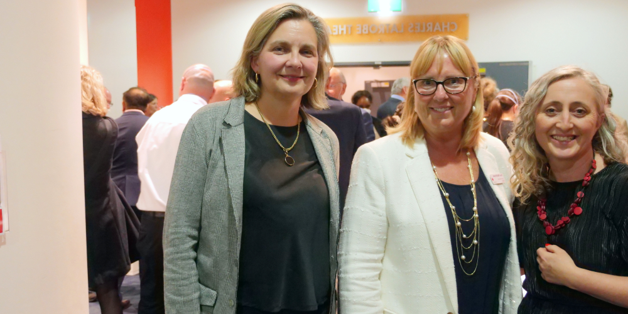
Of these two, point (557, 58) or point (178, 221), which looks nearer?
point (178, 221)

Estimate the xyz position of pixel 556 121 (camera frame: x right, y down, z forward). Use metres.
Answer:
(0.79, -0.12, 1.58)

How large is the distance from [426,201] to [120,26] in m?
6.40

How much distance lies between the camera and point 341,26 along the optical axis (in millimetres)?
7312

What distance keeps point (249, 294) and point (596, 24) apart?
7241mm

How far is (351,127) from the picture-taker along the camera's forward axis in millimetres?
3209

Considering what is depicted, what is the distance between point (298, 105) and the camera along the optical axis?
5.78 feet

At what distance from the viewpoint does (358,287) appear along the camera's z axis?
5.15ft

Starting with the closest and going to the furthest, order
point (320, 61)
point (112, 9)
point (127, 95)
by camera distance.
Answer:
point (320, 61), point (127, 95), point (112, 9)

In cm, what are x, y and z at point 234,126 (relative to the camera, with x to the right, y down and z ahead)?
(-26, -10, 159)

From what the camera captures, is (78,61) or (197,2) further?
(197,2)

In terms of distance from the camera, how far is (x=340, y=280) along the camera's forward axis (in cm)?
164

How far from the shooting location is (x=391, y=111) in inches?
198

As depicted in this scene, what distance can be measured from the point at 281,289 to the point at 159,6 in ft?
21.5

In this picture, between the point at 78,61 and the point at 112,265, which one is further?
the point at 112,265

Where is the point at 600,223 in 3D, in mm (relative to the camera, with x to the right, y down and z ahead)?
(886, 207, 1499)

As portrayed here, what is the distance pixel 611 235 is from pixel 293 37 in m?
1.18

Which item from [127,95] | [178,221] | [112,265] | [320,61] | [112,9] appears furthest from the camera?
[112,9]

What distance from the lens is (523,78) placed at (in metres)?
7.05

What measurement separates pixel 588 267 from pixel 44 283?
1.72 m

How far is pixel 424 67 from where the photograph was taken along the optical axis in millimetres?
1668

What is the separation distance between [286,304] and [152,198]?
1.93 metres

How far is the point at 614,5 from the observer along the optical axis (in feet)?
22.7
